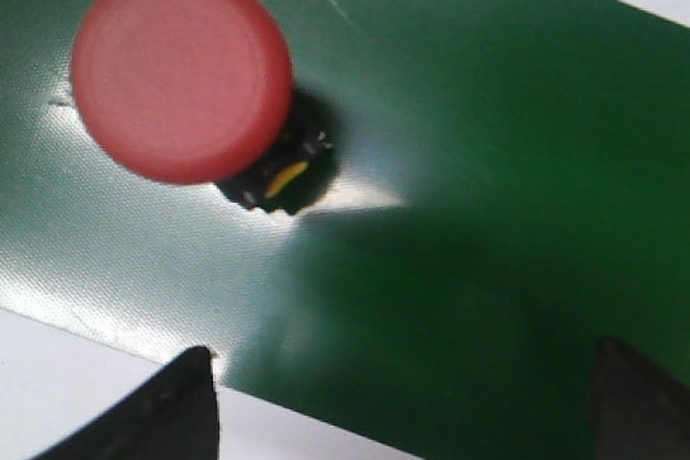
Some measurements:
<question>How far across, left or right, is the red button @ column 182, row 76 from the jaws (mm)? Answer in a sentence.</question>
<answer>The side-to-side move that centers the gripper on the red button @ column 182, row 76 is 37 millimetres to the left.</answer>
